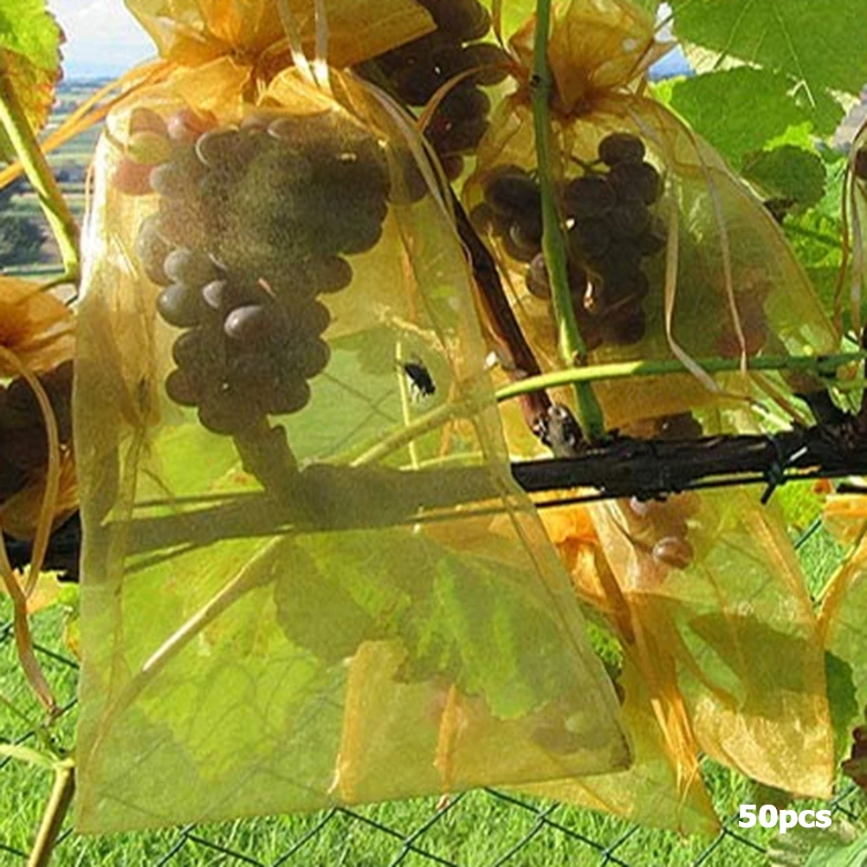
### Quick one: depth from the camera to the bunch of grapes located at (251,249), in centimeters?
It's about 103.3 centimeters away.

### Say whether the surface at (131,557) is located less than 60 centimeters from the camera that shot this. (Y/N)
N

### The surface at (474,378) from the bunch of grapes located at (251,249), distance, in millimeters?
About 109 millimeters, straight-line.

